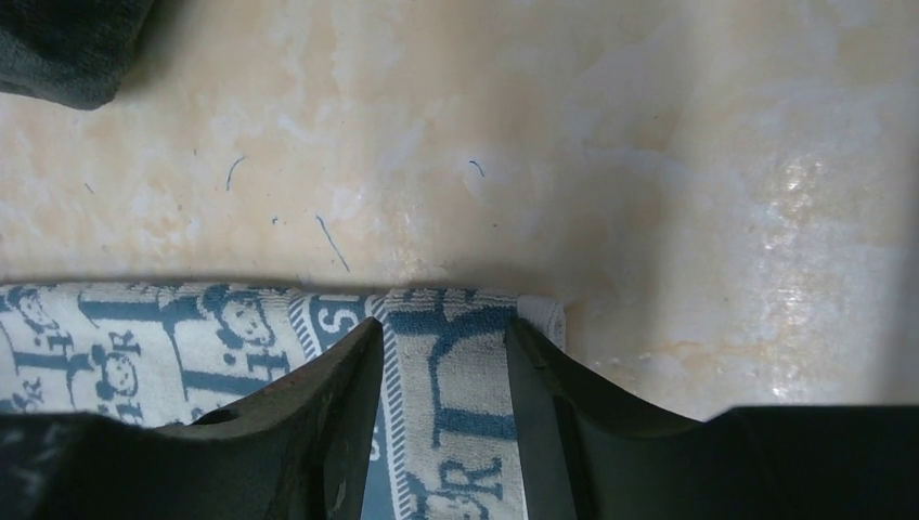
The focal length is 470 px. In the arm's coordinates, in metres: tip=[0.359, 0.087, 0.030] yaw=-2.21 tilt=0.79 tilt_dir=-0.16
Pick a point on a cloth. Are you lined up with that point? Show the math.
Cloth: at (144, 354)
Going straight down, the gripper lands at: (455, 321)
Error right in the image ~ -0.175 m
Error up in the image ~ -0.043 m
Image right, in the arm's axes = (cos(yaw), sin(yaw)) = (cos(-2.21), sin(-2.21)) = (-0.597, -0.803)
Image up, in the arm's axes = (-sin(yaw), cos(yaw)) = (0.803, -0.597)
Move = error right * image right + error up * image up = -0.175 * (-0.597, -0.803) + (-0.043) * (0.803, -0.597) = (0.070, 0.166) m
New position = tip + move = (0.359, 0.087) + (0.070, 0.166) = (0.429, 0.253) m
Length of the move = sqrt(0.070**2 + 0.166**2) = 0.180 m
Lined up (within 0.02 m)? 0.180 >= 0.02, so no
